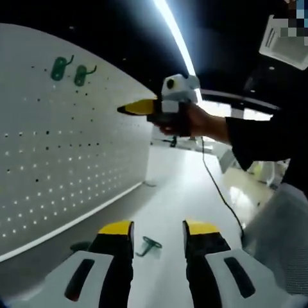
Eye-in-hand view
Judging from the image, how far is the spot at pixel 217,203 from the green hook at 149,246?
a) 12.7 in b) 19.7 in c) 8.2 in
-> a
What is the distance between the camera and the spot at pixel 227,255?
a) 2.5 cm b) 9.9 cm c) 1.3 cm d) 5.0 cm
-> d
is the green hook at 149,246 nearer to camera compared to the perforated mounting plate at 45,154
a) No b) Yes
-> a
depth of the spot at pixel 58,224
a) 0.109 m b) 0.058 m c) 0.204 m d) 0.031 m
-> c
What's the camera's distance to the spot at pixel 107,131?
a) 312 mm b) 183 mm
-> a
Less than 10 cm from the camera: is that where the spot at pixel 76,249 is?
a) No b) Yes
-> a
